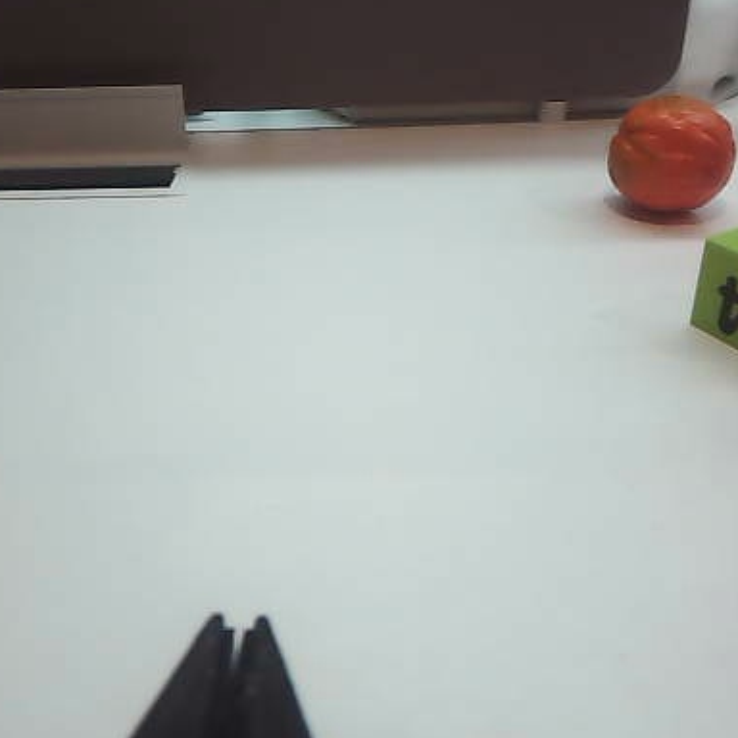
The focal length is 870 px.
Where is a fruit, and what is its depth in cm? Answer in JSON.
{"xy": [671, 147], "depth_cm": 54.9}
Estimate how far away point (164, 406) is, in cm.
41.3
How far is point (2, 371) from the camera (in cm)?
44.6
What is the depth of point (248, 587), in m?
0.313
